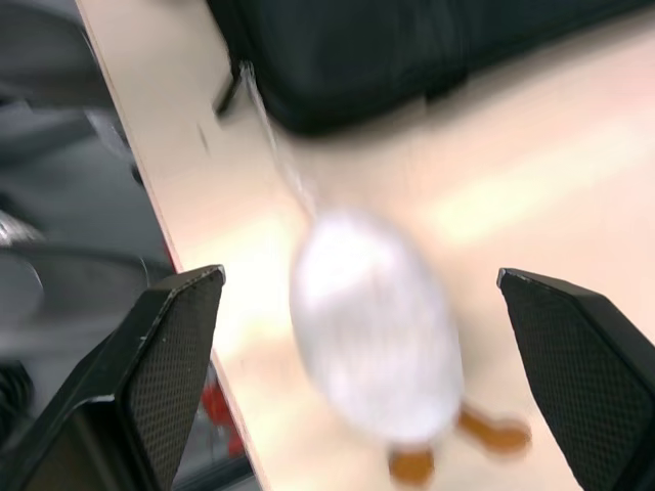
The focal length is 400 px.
> At what distance from the camera does pixel <538, 283> appear?
A. 13.8cm B. 5.3cm C. 22.2cm D. 8.6cm
D.
> Give me the depth of pixel <146, 314>.
A. 7.0cm B. 3.5cm
A.
> Compute the depth of pixel <581, 458> in camera coordinates.
A. 17.5cm B. 4.5cm C. 11.2cm D. 7.1cm
D.
> Depth to pixel <52, 294>, please.
A. 17.6cm B. 9.4cm C. 33.0cm
C.
> i need the depth for pixel <556, 358>
A. 8.0cm B. 14.5cm
A.
> Quick one: depth of pixel <207, 347>?
A. 14.8cm B. 8.9cm C. 24.6cm
B.
> Let me check the distance from pixel <538, 283> to pixel <52, 294>.
A. 36.9cm B. 80.1cm
A.
> Where along the depth axis is pixel <131, 131>, counting from the camera?
A. 10.4cm B. 20.0cm C. 38.3cm D. 73.5cm
B.
